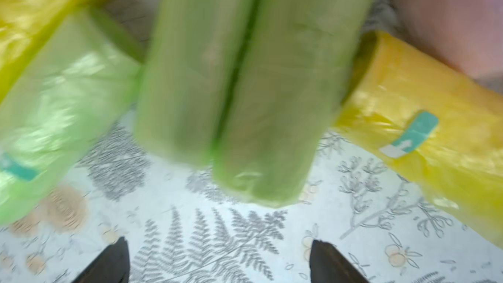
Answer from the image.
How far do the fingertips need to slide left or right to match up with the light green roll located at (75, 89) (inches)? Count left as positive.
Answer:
3.1
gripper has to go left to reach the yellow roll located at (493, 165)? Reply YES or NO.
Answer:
NO
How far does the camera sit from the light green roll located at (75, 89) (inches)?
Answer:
5.4
